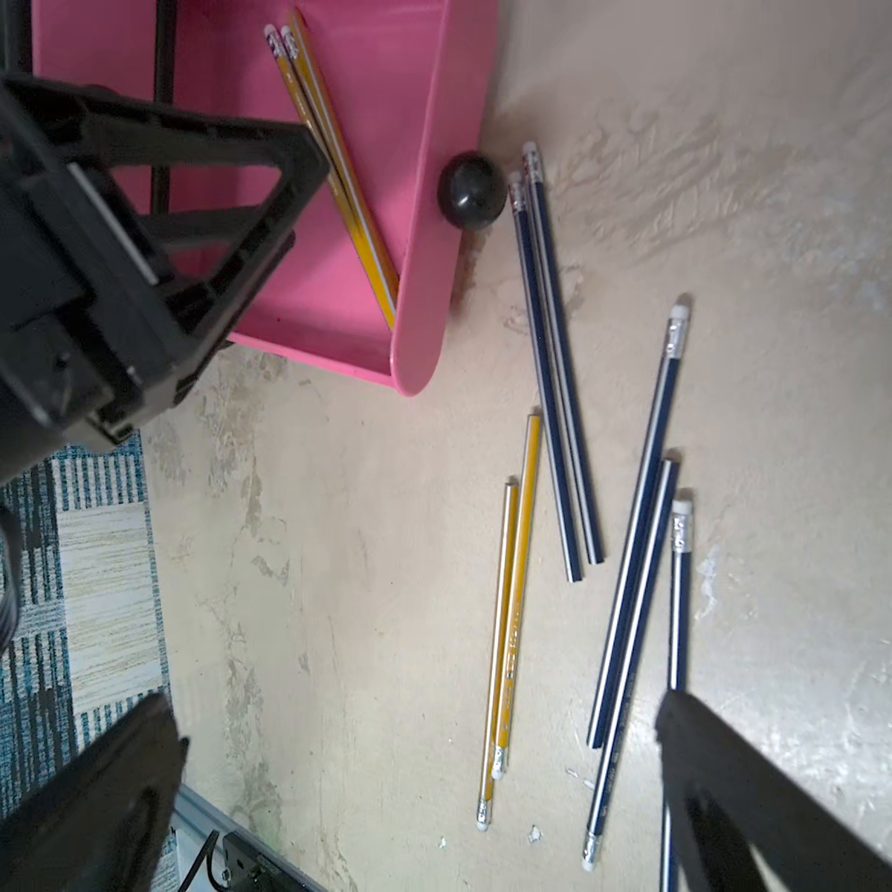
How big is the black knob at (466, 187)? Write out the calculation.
Actual span ≈ 3.0 cm
Opposite edges: (445, 166), (496, 216)
Span in pixels = sqrt((496 - 445)^2 + (216 - 166)^2) = 71 px
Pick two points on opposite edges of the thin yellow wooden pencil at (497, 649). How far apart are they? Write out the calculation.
Actual span ≈ 19.6 cm
Opposite edges: (482, 830), (513, 480)
Span in pixels = sqrt((513 - 482)^2 + (830 - 480)^2) = 351 px
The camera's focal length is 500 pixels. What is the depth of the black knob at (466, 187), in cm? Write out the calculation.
Distance from the camera = focal length * actual span / span in pixels = 500 * 3.0 / 71 = 21.1 cm
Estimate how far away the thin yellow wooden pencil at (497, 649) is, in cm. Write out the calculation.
Distance from the camera = focal length * actual span / span in pixels = 500 * 19.6 / 351 = 27.9 cm
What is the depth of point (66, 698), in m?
0.676
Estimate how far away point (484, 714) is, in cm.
29.3
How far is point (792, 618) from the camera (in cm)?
18.4
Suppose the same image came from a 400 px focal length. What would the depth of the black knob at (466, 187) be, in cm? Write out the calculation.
Distance from the camera = focal length * actual span / span in pixels = 400 * 3.0 / 71 = 16.9 cm
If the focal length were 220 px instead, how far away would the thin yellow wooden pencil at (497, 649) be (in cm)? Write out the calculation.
Distance from the camera = focal length * actual span / span in pixels = 220 * 19.6 / 351 = 12.3 cm
